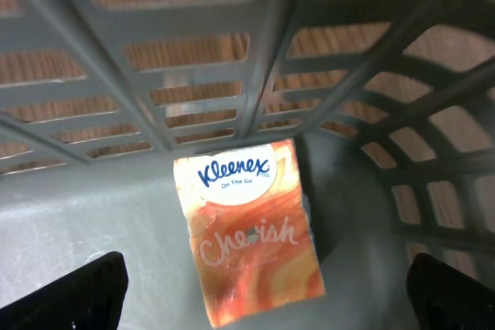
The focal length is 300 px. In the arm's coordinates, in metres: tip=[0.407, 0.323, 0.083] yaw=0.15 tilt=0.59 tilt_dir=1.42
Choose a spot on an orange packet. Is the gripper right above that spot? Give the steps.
Orange packet: pixel (237, 184)
Where the gripper would land: (248, 252)
Offset right in the image ≈ -0.005 m
Offset up in the image ≈ 0.029 m
Image right, in the arm's axes = (cos(yaw), sin(yaw)) = (cos(0.15), sin(0.15)) = (0.989, 0.149)
Image up, in the arm's axes = (-sin(yaw), cos(yaw)) = (-0.149, 0.989)
Move = offset right * image right + offset up * image up = -0.005 * (0.989, 0.149) + 0.029 * (-0.149, 0.989) = (-0.009, 0.028) m
Target = tip + move = (0.407, 0.323) + (-0.009, 0.028) = (0.398, 0.351) m
Distance to move = sqrt((-0.009)^2 + 0.028^2) = 0.029 m
Lined up (within 0.02 m)? 0.029 >= 0.02, so no
